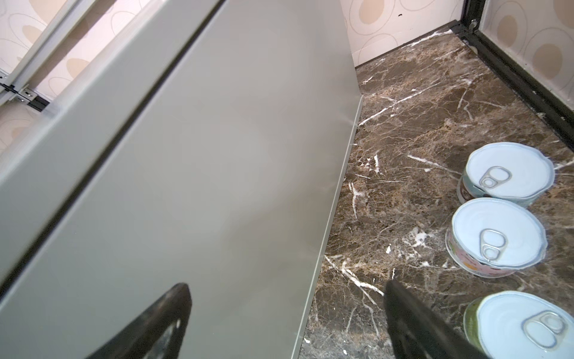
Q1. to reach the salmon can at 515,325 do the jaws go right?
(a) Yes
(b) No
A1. (a) Yes

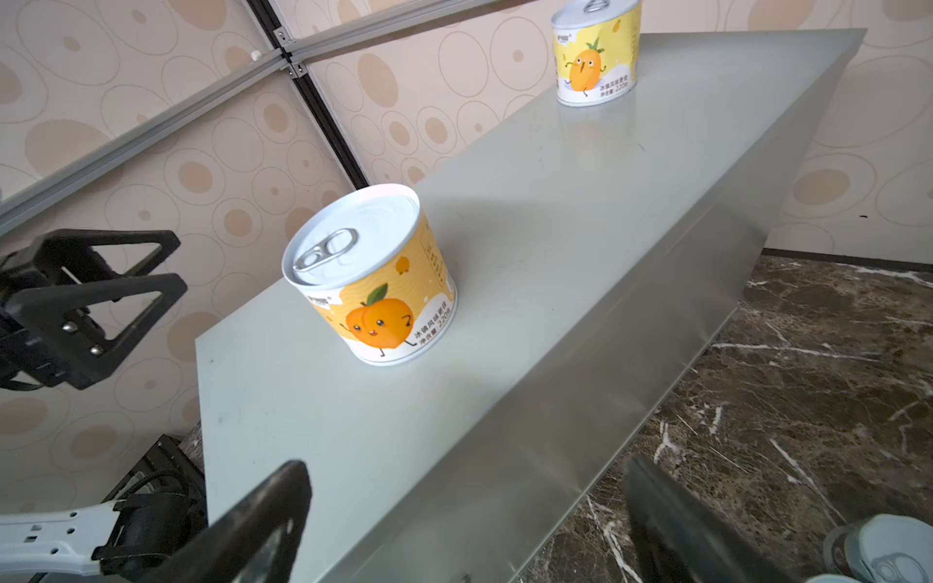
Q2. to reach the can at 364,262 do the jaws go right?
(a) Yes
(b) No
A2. (b) No

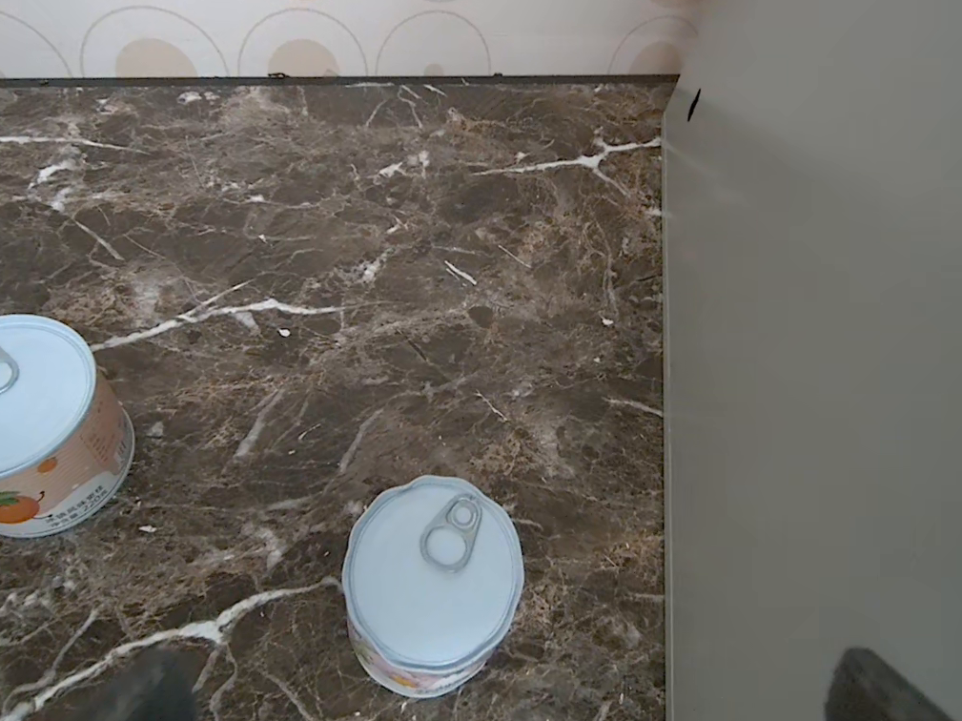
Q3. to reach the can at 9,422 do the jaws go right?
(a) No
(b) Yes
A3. (a) No

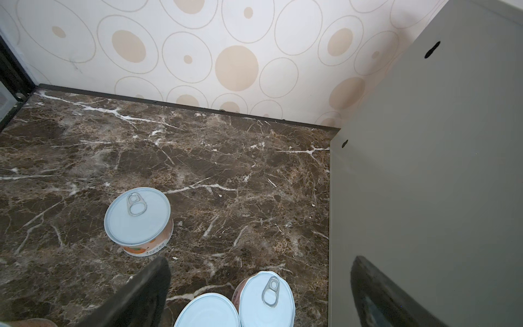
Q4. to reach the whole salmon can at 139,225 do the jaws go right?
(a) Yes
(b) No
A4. (b) No

